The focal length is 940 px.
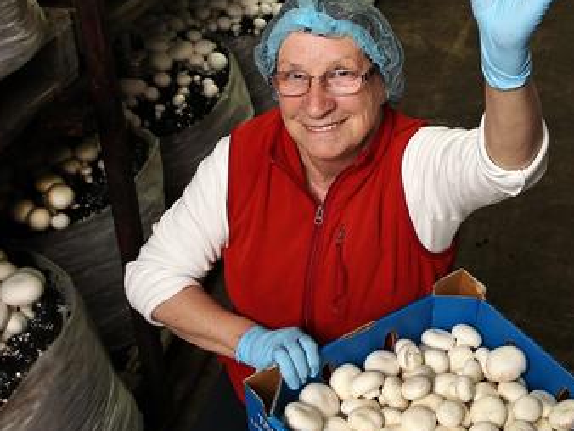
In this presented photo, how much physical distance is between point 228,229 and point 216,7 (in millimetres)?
1893

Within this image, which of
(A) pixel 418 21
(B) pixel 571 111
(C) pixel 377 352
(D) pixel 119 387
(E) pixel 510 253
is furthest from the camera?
(A) pixel 418 21

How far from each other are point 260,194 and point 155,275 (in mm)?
283

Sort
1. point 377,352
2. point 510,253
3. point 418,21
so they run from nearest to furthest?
point 377,352 → point 510,253 → point 418,21

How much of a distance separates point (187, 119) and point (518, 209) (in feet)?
4.35

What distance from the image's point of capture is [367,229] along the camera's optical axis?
1.79m

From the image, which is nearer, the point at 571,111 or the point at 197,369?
the point at 197,369

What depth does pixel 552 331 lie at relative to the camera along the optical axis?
2.96 m

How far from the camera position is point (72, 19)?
2104 mm

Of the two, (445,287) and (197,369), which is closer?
(445,287)

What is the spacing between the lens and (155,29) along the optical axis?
329 cm

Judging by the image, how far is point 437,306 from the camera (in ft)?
5.78

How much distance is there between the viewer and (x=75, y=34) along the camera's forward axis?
2.16 m

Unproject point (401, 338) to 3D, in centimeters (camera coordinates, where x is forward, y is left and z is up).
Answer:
(176, -21, -23)

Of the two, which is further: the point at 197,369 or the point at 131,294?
the point at 197,369

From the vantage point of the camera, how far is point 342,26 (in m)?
1.66

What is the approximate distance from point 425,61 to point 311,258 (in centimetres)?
298

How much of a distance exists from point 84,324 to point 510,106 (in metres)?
1.10

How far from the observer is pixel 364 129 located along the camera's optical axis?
1724 mm

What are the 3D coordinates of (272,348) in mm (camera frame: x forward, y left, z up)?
(1698, 24, -236)

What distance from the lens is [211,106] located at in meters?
3.05

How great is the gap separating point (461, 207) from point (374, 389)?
0.37m

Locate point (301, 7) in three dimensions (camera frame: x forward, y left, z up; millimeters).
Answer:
(1697, -26, 378)
